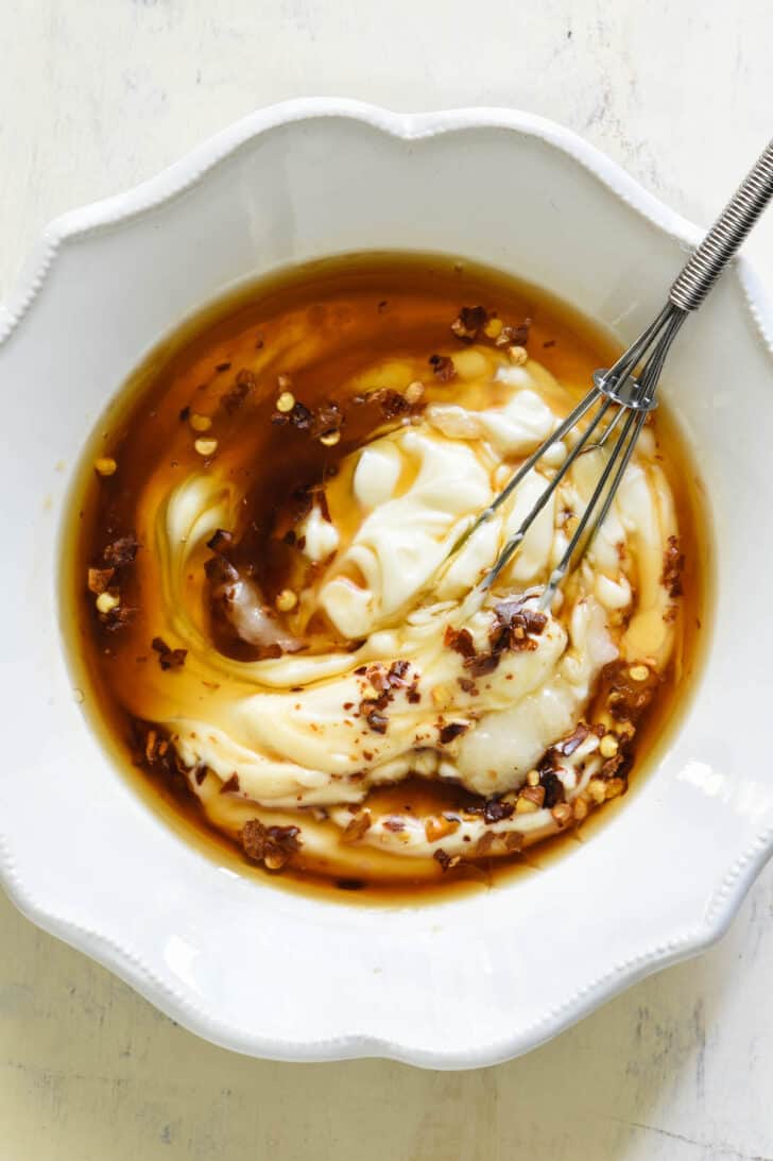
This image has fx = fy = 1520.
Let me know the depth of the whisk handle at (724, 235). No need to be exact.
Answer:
25 centimeters.
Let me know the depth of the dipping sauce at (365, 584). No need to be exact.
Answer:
29 centimeters.
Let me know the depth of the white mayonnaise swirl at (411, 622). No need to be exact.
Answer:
29 centimeters.
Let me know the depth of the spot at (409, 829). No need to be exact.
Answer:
29 centimeters.
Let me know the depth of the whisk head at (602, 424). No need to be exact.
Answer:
29 centimeters.
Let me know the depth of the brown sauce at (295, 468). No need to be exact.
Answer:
30 centimeters.
